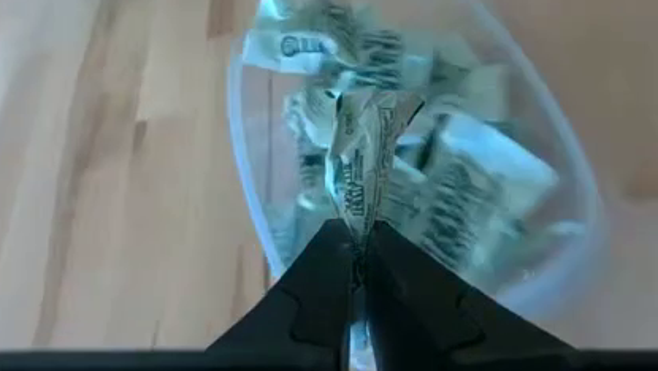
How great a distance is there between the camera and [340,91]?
0.574ft

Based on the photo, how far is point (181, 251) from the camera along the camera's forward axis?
23.4 cm

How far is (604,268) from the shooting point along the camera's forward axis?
0.540 ft

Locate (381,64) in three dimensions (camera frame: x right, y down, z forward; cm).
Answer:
(1.7, -3.9, 16.5)

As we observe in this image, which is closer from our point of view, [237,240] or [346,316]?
[346,316]

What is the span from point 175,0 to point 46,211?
0.151 m

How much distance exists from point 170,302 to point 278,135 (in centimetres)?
8.8

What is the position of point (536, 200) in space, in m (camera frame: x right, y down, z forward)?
(0.056, 0.004, 0.141)

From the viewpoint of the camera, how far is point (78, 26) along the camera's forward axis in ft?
1.161

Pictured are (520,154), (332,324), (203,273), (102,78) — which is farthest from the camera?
(102,78)

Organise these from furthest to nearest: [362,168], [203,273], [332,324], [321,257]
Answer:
[203,273] → [362,168] → [321,257] → [332,324]

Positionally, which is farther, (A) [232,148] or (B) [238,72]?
(B) [238,72]

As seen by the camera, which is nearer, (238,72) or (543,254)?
(543,254)

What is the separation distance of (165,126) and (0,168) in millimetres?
132

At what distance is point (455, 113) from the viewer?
0.150 meters

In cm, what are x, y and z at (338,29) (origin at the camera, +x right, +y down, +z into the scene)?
(0.3, -5.7, 18.4)

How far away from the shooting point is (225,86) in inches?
10.50

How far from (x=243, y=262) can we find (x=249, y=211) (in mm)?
22

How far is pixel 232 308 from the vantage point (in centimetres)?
21.2

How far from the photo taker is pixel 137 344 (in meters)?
0.222

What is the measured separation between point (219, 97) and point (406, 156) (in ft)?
0.467

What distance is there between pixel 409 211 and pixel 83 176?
0.210 metres

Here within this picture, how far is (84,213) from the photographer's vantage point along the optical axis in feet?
0.887
